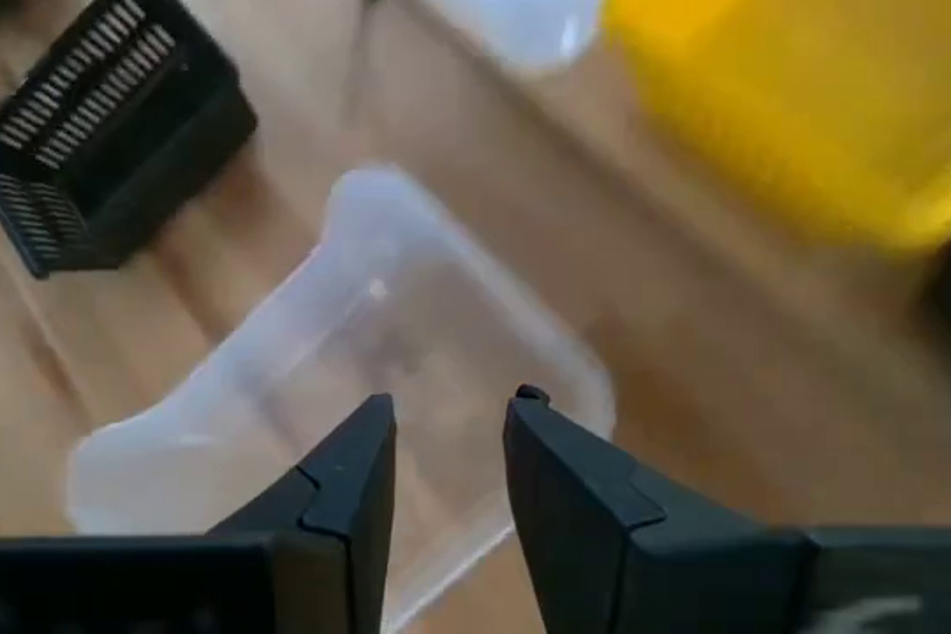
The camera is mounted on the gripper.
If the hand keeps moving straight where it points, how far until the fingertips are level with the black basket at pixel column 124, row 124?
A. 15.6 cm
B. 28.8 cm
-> B. 28.8 cm
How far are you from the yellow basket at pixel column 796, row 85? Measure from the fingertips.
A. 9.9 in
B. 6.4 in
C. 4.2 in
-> A. 9.9 in
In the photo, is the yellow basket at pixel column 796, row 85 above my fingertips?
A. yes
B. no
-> A. yes
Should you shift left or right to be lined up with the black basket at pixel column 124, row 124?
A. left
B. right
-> A. left
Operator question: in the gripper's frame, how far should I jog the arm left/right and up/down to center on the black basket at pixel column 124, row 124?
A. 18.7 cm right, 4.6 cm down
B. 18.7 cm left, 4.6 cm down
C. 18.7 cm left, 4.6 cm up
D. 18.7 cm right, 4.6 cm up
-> C. 18.7 cm left, 4.6 cm up
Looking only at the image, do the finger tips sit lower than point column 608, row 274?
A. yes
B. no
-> A. yes
